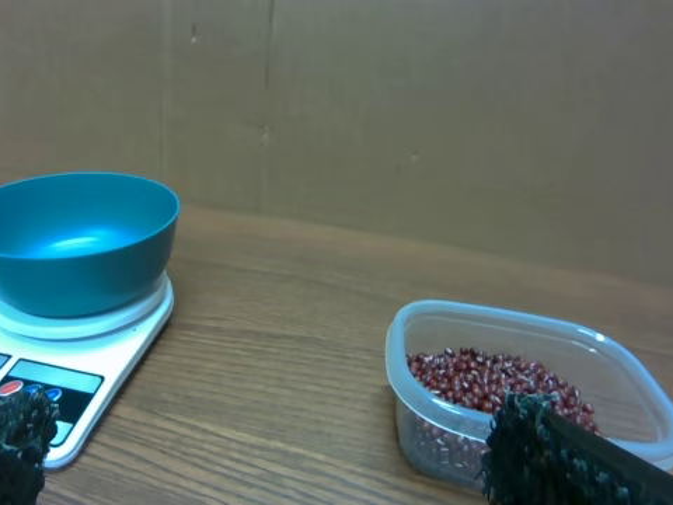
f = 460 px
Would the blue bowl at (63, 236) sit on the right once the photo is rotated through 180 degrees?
Yes.
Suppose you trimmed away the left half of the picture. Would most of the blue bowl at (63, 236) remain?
No.
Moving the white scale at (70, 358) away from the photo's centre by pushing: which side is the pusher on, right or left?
Right.
